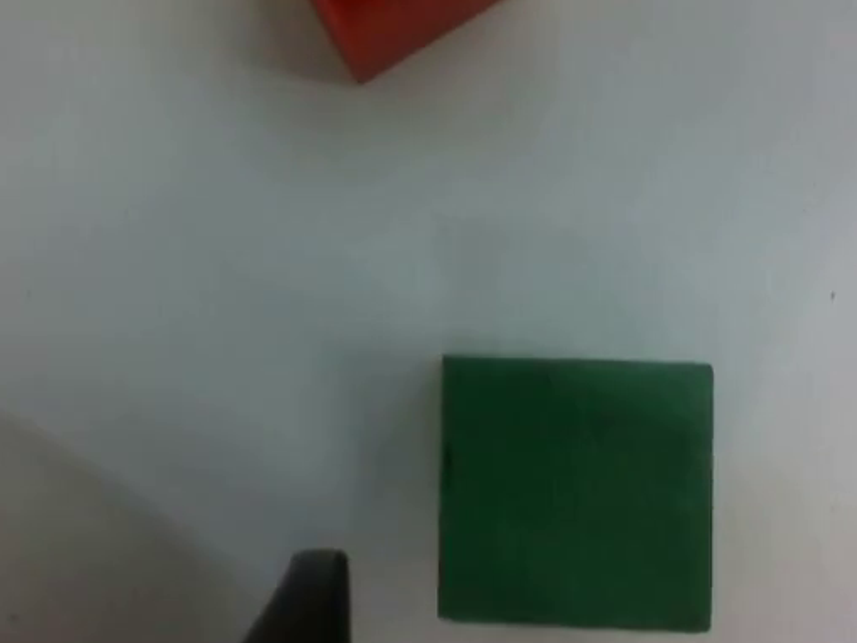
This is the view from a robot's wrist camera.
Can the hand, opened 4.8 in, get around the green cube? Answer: yes
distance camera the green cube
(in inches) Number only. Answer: 7.5
